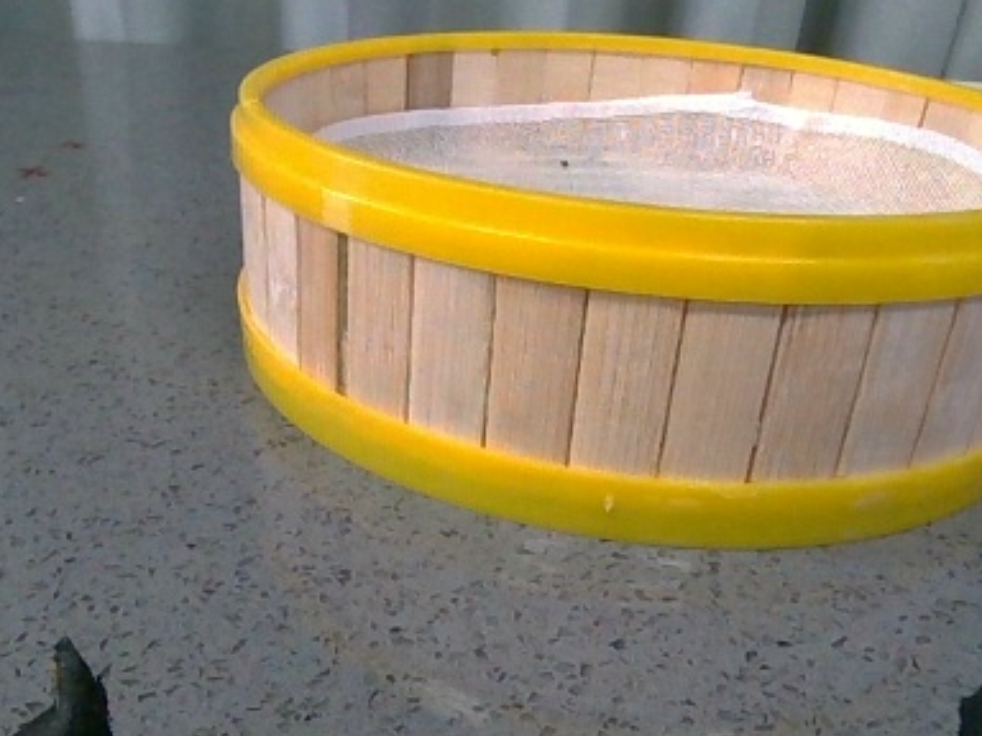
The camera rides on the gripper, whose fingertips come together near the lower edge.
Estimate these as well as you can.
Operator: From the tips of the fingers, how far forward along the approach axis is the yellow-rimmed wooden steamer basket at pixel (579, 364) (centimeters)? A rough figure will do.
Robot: 11
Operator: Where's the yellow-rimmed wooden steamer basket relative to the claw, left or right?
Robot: right
